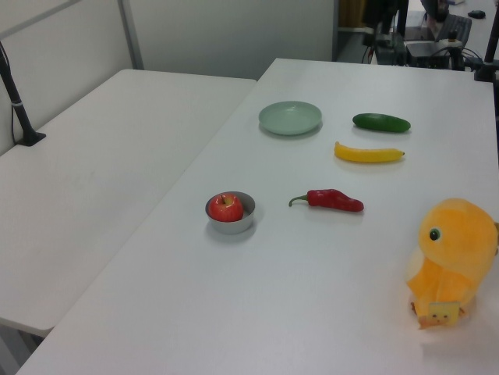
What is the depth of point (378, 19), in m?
0.873
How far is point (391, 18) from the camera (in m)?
0.953
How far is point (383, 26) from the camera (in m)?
0.968
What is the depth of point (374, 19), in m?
0.855
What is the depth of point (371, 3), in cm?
85.3
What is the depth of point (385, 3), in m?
0.875
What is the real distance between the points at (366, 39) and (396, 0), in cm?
9.5
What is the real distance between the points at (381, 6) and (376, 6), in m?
0.044
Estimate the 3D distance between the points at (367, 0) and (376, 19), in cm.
3.8
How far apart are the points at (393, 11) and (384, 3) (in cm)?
7.5
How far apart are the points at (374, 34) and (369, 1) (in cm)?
6.7
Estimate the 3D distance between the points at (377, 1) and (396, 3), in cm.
9.4
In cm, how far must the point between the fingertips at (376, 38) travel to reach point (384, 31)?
4.4
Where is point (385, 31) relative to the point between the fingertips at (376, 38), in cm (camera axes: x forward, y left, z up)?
2.7, -2.6, 2.3
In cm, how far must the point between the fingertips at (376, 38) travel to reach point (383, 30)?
4.4
